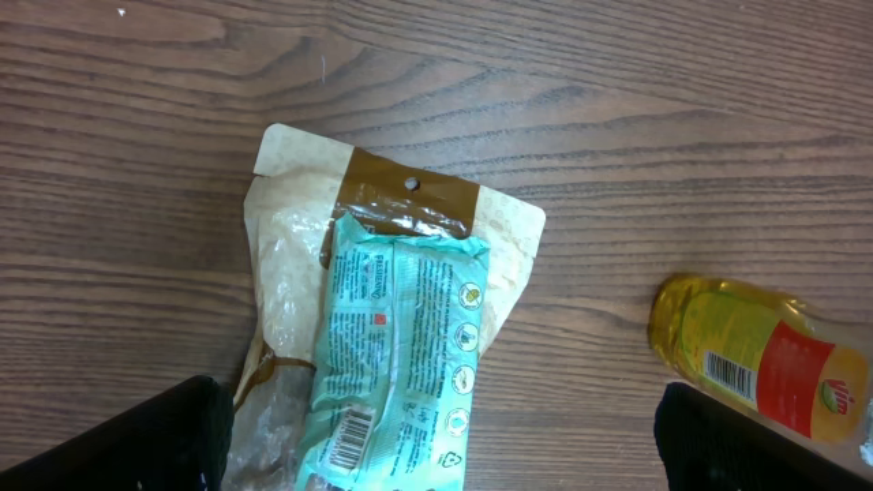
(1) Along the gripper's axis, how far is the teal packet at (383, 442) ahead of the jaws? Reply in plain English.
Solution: About 6.8 centimetres along the axis.
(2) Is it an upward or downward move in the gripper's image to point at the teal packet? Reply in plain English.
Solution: Looks like down.
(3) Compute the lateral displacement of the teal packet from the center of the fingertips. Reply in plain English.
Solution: Close to 2.3 centimetres to the left.
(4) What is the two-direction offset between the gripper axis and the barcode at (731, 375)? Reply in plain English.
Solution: The sideways and vertical offset from the gripper's axis to the barcode at (731, 375) is 15.1 centimetres to the right and 8.6 centimetres down.
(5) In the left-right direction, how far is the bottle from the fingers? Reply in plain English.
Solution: Just about 15.9 centimetres to the right.
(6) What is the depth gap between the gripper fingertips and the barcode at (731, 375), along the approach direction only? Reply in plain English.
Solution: 10.2 centimetres ahead.
